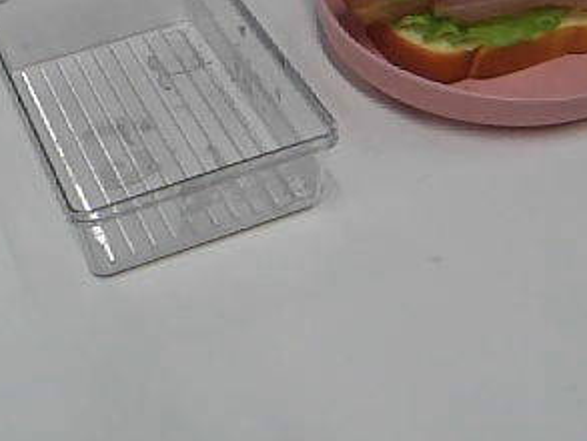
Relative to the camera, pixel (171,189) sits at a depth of 0.441 m.
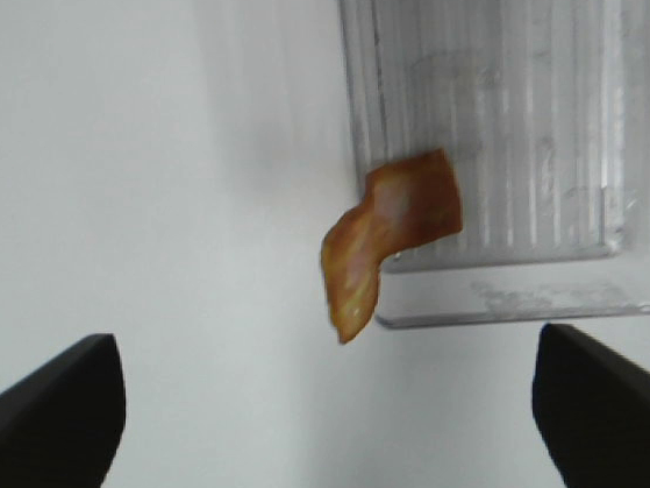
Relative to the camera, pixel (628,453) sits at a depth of 0.091 m.
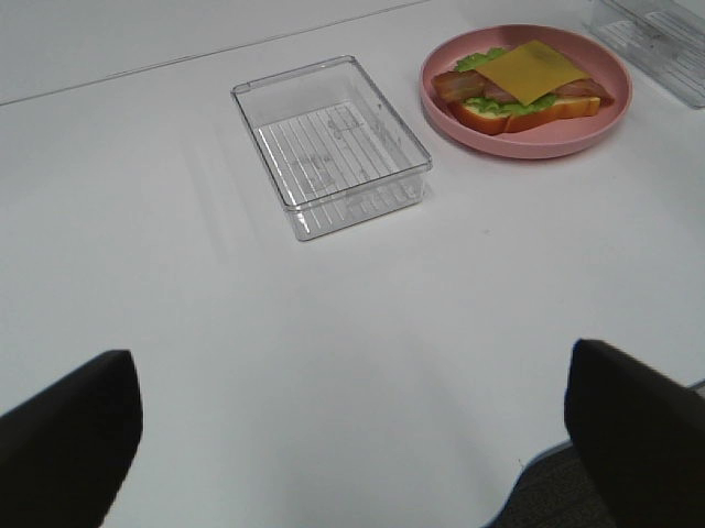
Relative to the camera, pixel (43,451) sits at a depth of 0.086 m.
